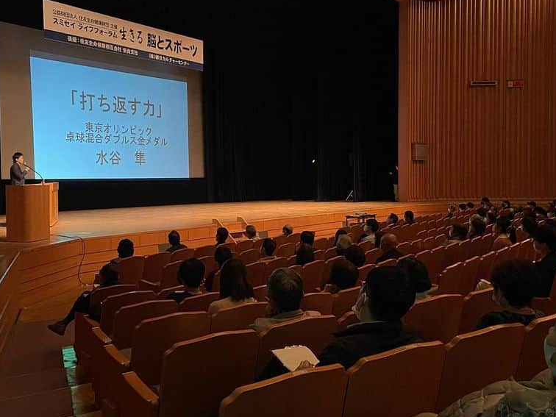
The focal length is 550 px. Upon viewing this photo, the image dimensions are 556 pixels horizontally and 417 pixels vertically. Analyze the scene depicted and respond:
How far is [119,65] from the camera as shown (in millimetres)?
10694

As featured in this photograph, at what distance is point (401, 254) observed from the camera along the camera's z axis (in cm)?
438

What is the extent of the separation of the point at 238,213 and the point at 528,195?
7.31 meters

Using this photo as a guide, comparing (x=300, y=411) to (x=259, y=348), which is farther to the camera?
(x=259, y=348)

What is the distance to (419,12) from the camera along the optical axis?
43.8 ft

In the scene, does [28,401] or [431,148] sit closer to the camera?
[28,401]

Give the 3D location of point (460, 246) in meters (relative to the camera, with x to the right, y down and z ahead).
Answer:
(1.58, 0.32, 4.89)

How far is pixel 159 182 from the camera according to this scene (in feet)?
41.6

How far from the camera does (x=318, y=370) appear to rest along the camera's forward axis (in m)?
1.38

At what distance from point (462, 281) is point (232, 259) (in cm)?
184

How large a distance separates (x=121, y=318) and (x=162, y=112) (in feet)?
31.4

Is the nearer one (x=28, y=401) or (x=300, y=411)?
(x=300, y=411)

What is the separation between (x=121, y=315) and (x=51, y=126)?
765 cm

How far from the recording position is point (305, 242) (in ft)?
16.9

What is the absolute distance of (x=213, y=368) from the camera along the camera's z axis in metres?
1.80

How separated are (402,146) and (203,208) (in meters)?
5.01

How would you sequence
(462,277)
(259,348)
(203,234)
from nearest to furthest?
(259,348) → (462,277) → (203,234)

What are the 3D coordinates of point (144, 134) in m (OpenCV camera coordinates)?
(-2.75, -1.51, 11.18)

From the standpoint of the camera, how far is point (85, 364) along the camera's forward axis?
10.2ft

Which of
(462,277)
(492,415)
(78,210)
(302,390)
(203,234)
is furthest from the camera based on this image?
(78,210)

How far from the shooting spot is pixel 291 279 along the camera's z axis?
2190mm

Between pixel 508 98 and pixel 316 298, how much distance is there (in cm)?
1235

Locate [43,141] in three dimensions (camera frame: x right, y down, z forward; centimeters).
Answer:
(-408, -116, 931)
